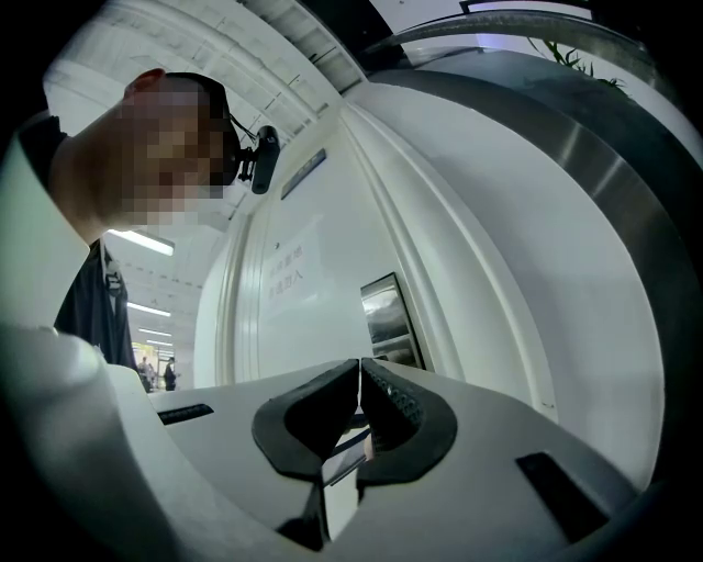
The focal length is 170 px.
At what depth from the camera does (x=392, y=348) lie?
0.224 meters

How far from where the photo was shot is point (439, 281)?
185 mm

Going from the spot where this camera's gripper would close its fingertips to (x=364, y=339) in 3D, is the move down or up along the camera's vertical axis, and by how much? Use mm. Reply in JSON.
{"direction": "down", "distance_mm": 48}

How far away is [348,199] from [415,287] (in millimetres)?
292

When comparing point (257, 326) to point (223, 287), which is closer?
point (257, 326)

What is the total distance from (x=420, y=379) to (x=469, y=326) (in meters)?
0.117

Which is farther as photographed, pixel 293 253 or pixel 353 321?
pixel 293 253

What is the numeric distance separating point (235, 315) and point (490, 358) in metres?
0.814

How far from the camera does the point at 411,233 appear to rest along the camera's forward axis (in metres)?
0.227

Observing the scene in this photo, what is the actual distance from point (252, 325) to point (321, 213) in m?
0.434

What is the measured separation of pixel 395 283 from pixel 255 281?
21.46 inches

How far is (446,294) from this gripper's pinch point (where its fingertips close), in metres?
0.137

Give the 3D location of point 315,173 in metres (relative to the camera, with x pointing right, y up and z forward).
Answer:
(-0.148, 0.390, 0.547)

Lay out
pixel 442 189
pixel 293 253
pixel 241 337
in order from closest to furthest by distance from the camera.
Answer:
pixel 442 189
pixel 293 253
pixel 241 337

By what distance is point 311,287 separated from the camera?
379 millimetres

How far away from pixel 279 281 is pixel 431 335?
430 mm

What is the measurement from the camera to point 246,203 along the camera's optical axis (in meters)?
0.964

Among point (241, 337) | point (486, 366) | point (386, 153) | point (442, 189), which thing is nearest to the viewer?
point (486, 366)

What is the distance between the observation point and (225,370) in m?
0.517

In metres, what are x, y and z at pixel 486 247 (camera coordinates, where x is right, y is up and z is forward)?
(0.138, 0.033, 0.148)

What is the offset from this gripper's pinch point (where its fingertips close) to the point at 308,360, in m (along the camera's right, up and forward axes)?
(-0.094, -0.121, 0.218)

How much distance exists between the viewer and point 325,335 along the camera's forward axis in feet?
1.036

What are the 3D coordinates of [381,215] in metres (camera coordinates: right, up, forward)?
(0.045, 0.110, 0.277)

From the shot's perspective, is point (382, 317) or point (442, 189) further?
point (382, 317)

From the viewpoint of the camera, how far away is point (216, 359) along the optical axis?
0.549 meters

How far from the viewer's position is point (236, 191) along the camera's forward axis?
1027 millimetres

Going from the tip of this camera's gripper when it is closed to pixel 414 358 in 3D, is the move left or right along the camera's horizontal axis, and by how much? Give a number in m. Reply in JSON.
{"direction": "right", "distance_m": 0.086}
